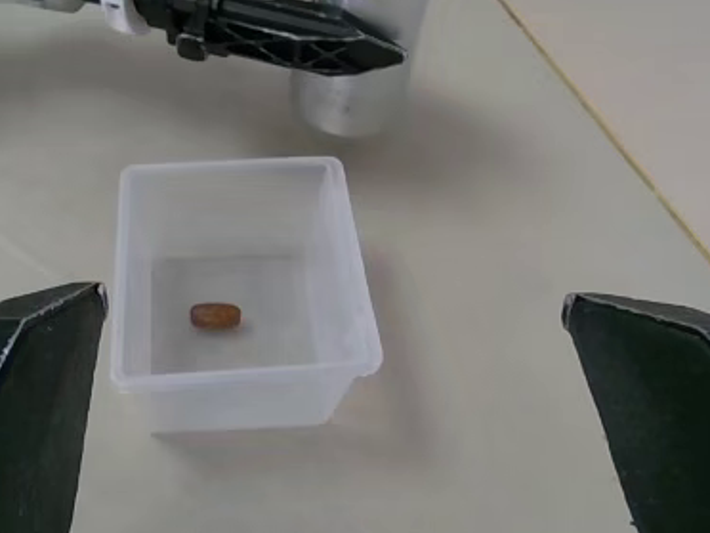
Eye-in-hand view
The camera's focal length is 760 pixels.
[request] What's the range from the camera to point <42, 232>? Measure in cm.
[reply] Roughly 28.4 centimeters from the viewpoint.
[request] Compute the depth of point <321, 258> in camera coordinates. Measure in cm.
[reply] Close to 27.9 centimeters.
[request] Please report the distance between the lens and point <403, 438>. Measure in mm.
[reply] The camera is 252 millimeters from point <403, 438>.
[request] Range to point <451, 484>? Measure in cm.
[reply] It's about 24.4 centimeters away.
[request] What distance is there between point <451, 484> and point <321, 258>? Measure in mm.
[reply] Best guess: 90 millimeters.
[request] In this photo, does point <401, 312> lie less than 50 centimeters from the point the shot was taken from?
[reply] Yes
